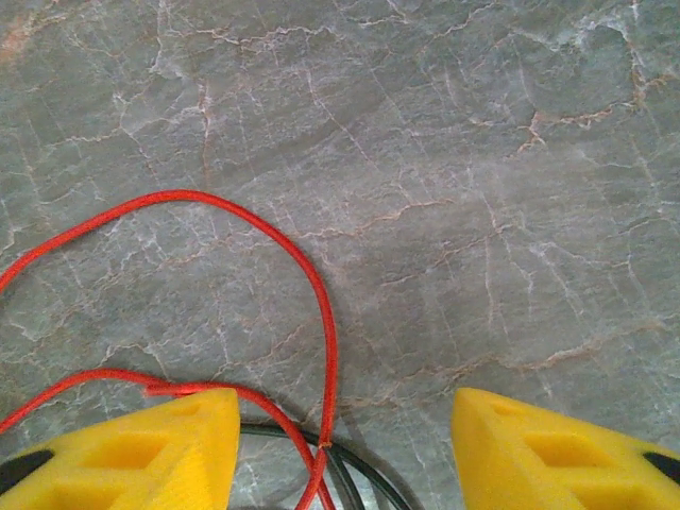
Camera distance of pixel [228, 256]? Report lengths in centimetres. It's 14.0 cm away.
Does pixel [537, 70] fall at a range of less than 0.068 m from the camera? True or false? false
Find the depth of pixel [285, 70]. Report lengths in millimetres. Approximately 140 mm.
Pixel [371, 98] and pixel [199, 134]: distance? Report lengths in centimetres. ~6.0 cm
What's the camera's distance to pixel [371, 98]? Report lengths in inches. 5.3 in, roughly.
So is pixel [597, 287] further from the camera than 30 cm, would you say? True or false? false
